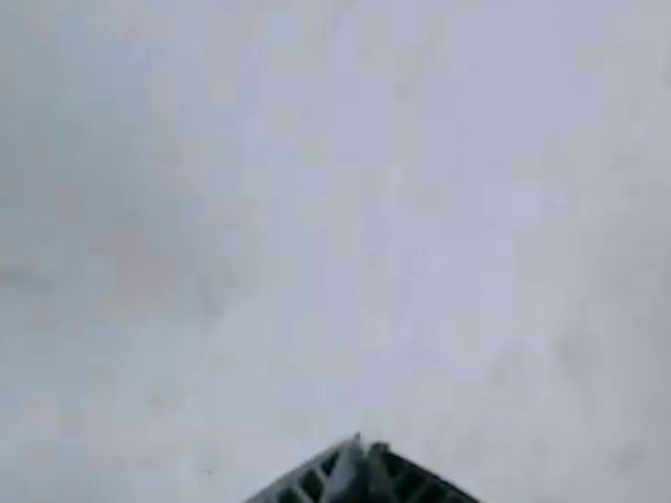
Find the distance between point [40, 458] and point [229, 63]. Answer in millimeters.
roughly 85mm
Quick one: depth of point [229, 63] in millimeters?
roughly 180mm
what is distance of point [40, 458] to the camera
Answer in millimeters.
roughly 168mm
How far are point [20, 330] and point [250, 368] from each other in millimeters?
roughly 43mm
How far away from the viewer does point [353, 48] sit in millimeters?
roughly 184mm
Depth to point [20, 330], please. Answer in millimeters.
roughly 170mm
What's the distance from my viewpoint to point [244, 353] in millimeters?
roughly 174mm
